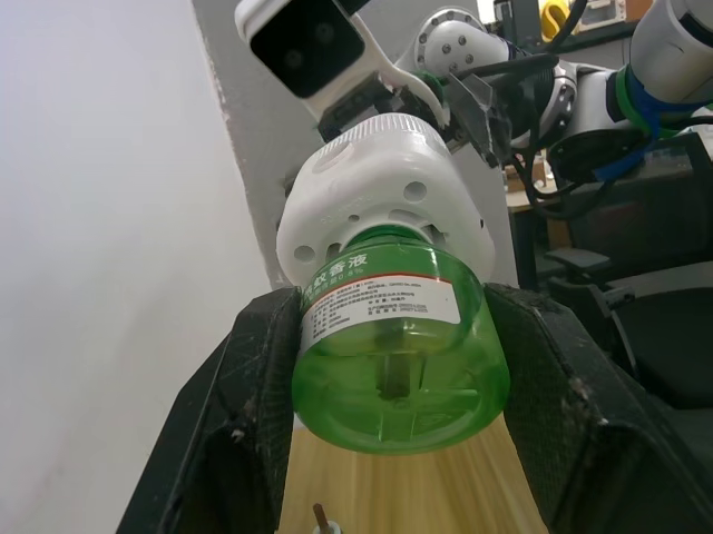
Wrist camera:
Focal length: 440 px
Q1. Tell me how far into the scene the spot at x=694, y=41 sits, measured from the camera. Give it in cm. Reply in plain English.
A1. As far as I can tell, the spot at x=694, y=41 is 23.3 cm from the camera.

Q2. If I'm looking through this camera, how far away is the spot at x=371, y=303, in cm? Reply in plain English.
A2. The spot at x=371, y=303 sits 7.7 cm from the camera.

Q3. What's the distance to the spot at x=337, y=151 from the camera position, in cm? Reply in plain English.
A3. From where the picture was taken, the spot at x=337, y=151 is about 12.1 cm away.

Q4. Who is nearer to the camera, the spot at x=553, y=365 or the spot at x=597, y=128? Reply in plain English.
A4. Of the spot at x=553, y=365 and the spot at x=597, y=128, the lower depth value goes to the spot at x=553, y=365.

